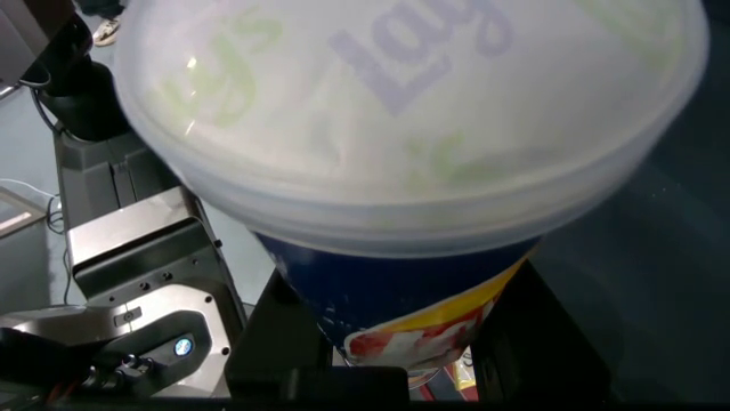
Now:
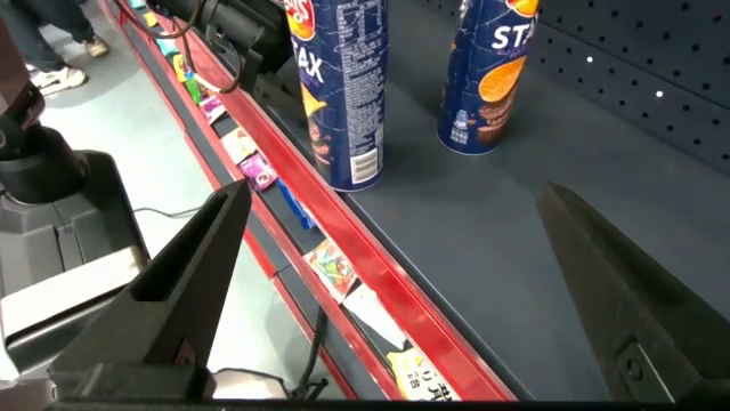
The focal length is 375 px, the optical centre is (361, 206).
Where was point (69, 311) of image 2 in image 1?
[126, 245]
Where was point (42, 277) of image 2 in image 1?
[101, 213]
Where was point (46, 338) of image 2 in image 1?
[108, 270]
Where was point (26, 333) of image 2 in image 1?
[91, 264]
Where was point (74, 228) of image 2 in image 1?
[127, 166]
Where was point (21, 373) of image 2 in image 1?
[88, 300]
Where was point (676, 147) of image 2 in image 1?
out of view
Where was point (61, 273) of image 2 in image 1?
[117, 209]
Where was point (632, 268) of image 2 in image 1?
on the gripper
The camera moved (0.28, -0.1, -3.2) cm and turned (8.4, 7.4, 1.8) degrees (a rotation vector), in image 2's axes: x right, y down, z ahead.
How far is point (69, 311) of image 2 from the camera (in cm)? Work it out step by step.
In image 1: (126, 245)
Lens distortion: small
With the camera's turn undone = (126, 245) rotated by (-8.4, -7.4, -1.8) degrees = (46, 318)
Disparity in x = 46 − 69 = -23 px
Pixels from centre = 46 − 361 = -315 px
Depth = (focal length × move right − pixels from centre × move ahead) / disparity = (375 × 0.28 − (-315) × (-3.2)) / (-23) = (105 − 1008) / (-23) = -903 / (-23) = 39.3 cm
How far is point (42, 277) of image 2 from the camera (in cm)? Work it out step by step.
In image 1: (101, 213)
Lens distortion: small
With the camera's turn undone = (101, 213) rotated by (-8.4, -7.4, -1.8) degrees = (18, 283)
Disparity in x = 18 − 42 = -24 px
Pixels from centre = 18 − 361 = -343 px
Depth = (focal length × move right − pixels from centre × move ahead) / disparity = (375 × 0.28 − (-343) × (-3.2)) / (-24) = (105 − 1097.6) / (-24) = -992.6 / (-24) = 41.4 cm
